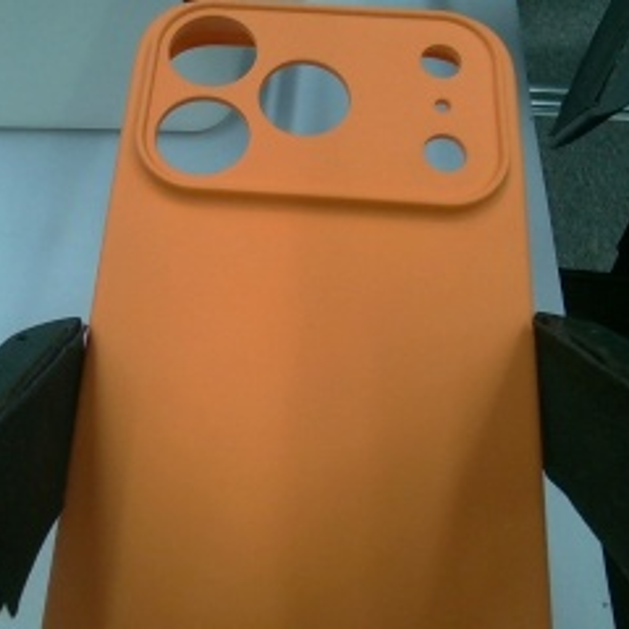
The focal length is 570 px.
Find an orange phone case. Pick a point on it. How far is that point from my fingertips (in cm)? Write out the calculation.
Where the fingertips would meet: pixel (295, 352), depth ≈ 11.4 cm
Orange phone case: pixel (305, 491), depth ≈ 8.0 cm
Forward = object depth - fingertip depth = 8.0 - 11.4 = -3.4 cm
Right of the fingertips ≈ -0.1 cm
Down from the fingertips ≈ 1.8 cm
Straight-line distance = sqrt(forward^2 + right^2 + down^2) = sqrt((-3.4)^2 + (-0.1)^2 + 1.8^2) = 3.8 cm
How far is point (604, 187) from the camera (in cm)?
98.3
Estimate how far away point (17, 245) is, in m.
0.239
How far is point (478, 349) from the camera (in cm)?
8.7
